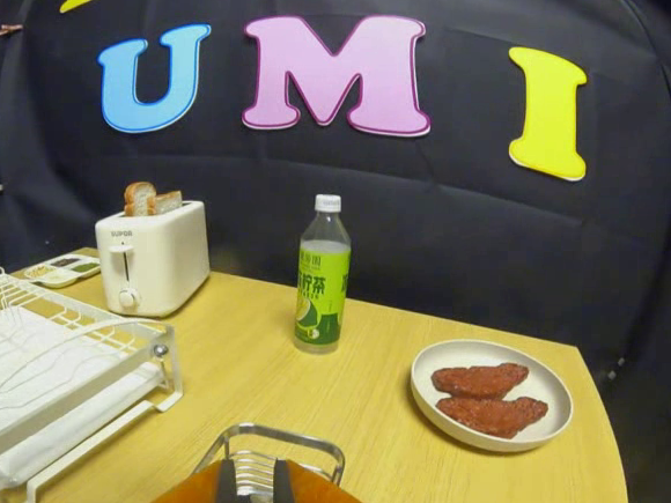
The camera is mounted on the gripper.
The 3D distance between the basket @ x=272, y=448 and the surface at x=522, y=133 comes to 26.8 inches.
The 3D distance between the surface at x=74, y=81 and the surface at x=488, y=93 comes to 37.5 inches.
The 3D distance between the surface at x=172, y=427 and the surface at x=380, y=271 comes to 19.8 inches.
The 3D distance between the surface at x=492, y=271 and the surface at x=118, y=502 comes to 27.2 inches.
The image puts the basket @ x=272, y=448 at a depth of 10.9 inches.
